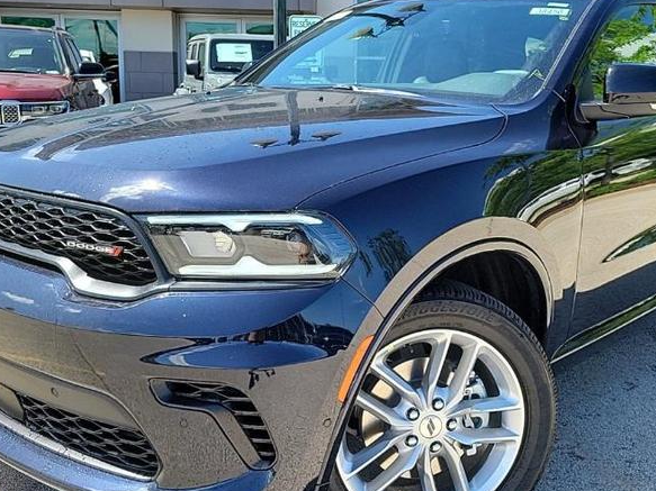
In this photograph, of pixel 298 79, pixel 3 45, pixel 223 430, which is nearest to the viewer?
pixel 223 430

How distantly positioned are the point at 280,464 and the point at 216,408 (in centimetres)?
22

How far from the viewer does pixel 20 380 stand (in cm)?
206

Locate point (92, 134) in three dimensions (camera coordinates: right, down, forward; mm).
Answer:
(-697, -332, 2309)

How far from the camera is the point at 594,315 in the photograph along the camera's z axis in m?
2.86

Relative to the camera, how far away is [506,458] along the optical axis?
2310 millimetres

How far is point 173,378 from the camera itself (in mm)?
1796

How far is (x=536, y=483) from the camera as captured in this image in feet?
7.71

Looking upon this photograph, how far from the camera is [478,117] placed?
7.84 feet

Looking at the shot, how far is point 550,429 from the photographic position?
2340 mm

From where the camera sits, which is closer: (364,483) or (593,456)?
(364,483)

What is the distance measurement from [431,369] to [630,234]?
1.24 meters

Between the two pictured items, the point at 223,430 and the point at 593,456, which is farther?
the point at 593,456

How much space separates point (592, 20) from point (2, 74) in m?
6.01

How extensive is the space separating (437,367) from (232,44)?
38.1ft

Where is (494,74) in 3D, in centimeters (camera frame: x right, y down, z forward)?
(63, -65, 283)

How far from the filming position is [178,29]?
18.6 metres

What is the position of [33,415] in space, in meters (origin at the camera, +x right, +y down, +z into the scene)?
(-0.81, 0.47, 2.16)

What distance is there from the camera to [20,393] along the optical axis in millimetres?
2134

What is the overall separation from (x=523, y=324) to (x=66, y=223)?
1.33 metres

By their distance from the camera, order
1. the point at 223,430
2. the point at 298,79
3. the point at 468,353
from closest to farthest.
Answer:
the point at 223,430, the point at 468,353, the point at 298,79

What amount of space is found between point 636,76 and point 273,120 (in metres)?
1.29

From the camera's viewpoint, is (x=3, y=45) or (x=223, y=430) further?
(x=3, y=45)
